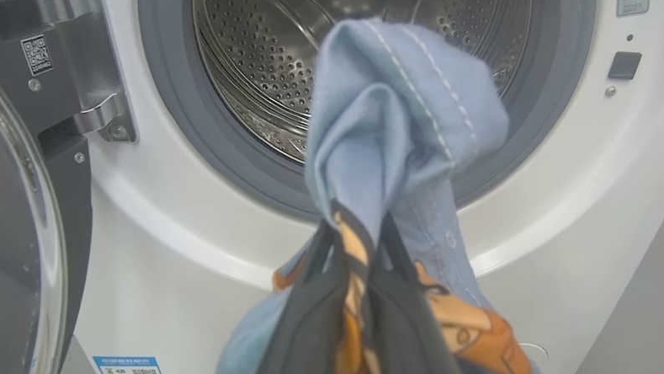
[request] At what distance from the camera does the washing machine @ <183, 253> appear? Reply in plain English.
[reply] That's 37.7 cm.
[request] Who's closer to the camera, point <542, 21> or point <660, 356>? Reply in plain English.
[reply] Point <542, 21>, it seems.
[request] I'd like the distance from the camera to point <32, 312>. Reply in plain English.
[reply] It's roughly 18.9 cm from the lens.
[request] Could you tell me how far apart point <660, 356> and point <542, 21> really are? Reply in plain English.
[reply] About 58.3 cm, straight-line.
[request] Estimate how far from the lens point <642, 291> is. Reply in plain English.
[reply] I'd say 68.7 cm.
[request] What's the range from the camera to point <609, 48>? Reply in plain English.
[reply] Around 28.8 cm.
